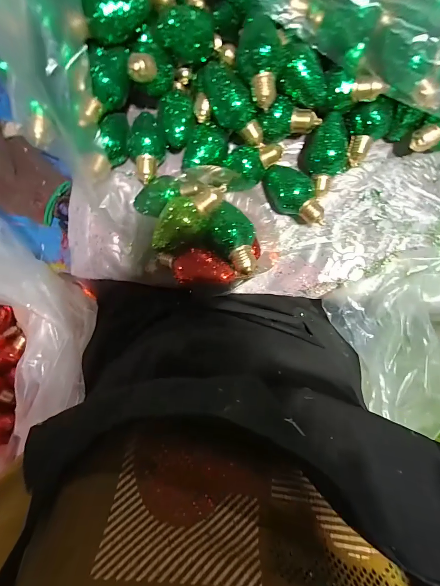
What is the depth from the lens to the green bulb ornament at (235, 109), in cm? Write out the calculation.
Edges: (218, 62), (248, 144)
Actual size across the view ≈ 10.4 cm
Size in the image = √((248 − 218)² + (144 − 62)²) = 87 px
Focal length ≈ 290 px
Depth = focal length × actual size / size in the image = 290 × 10.4 / 87 = 34.7 cm
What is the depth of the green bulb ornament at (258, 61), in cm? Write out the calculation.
Edges: (268, 16), (257, 106)
Actual size across the view ≈ 10.4 cm
Size in the image = √((268 − 257)² + (106 − 16)²) = 91 px
Depth = focal length × actual size / size in the image = 290 × 10.4 / 91 = 33.1 cm
